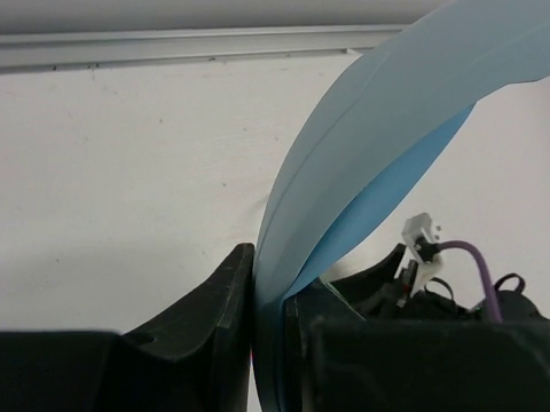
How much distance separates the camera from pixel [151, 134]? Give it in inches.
21
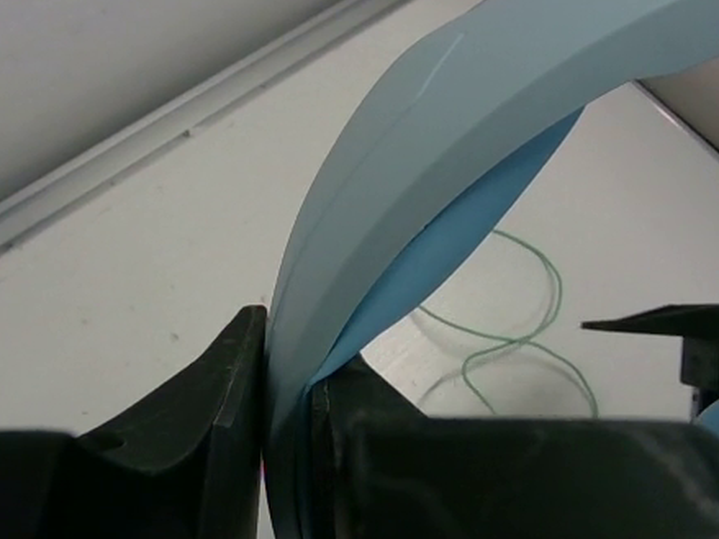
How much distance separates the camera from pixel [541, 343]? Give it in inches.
26
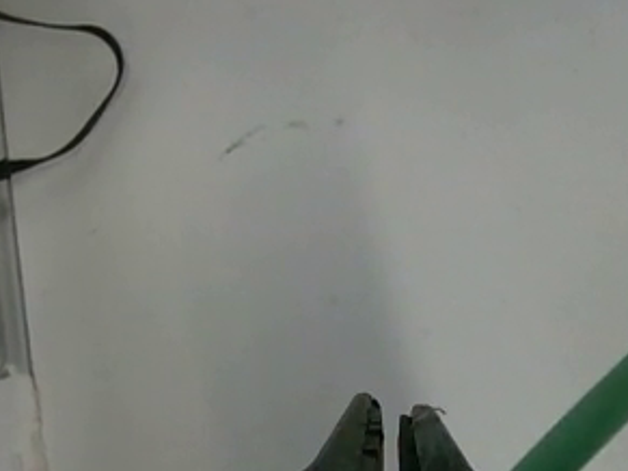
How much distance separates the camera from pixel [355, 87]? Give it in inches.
17
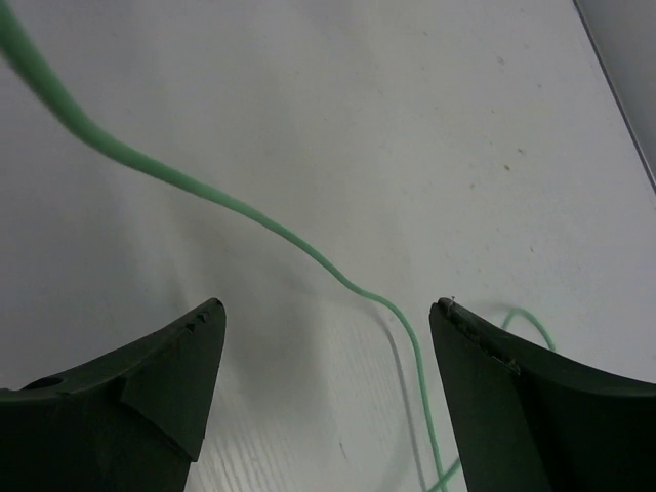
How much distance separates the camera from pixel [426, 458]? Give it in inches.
10
